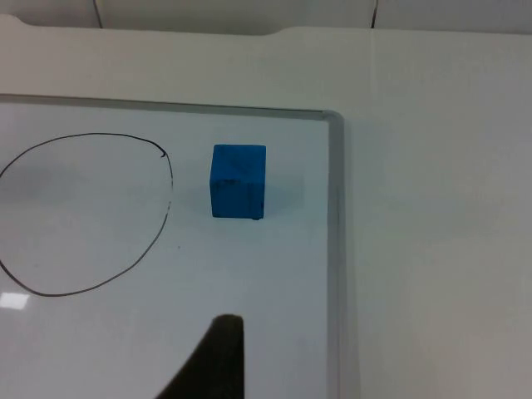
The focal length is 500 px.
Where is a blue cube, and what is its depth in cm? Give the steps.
Location: (238, 165)
Endpoints: (236, 217), (238, 145)
Size in the image = √((238 − 236)² + (217 − 145)²) = 72 px
True size ≈ 6.8 cm
Depth = focal length × true size ÷ size in the image = 500 × 6.8 ÷ 72 = 47.2 cm
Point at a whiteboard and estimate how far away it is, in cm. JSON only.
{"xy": [87, 201], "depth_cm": 50.1}
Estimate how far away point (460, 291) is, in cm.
43.1
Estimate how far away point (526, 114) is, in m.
0.58
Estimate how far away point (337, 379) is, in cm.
38.0
